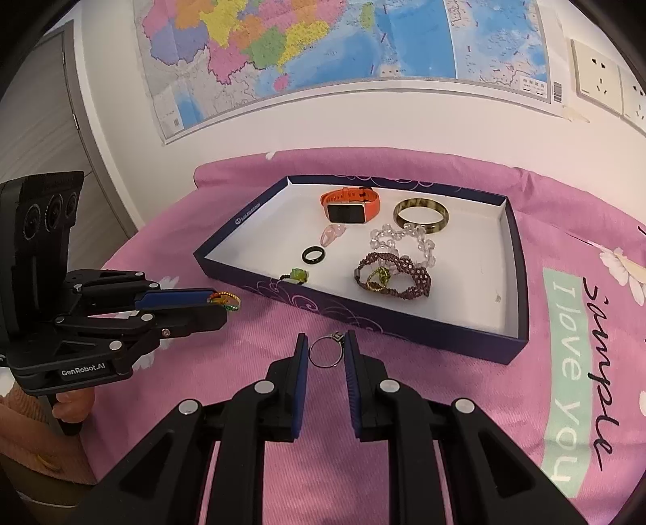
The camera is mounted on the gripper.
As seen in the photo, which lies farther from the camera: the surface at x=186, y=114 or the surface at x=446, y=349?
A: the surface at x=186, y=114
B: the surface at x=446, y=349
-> A
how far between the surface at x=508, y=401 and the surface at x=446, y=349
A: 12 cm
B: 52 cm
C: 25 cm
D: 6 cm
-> D
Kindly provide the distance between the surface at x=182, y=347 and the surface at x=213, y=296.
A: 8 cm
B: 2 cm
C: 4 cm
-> A
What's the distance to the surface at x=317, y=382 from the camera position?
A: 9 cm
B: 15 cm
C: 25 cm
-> B
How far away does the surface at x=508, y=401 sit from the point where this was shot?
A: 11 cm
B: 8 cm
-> A
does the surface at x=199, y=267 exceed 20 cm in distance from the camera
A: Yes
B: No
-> A
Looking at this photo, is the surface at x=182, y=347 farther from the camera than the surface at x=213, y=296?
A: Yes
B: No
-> A
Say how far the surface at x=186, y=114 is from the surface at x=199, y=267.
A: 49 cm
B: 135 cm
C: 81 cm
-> A
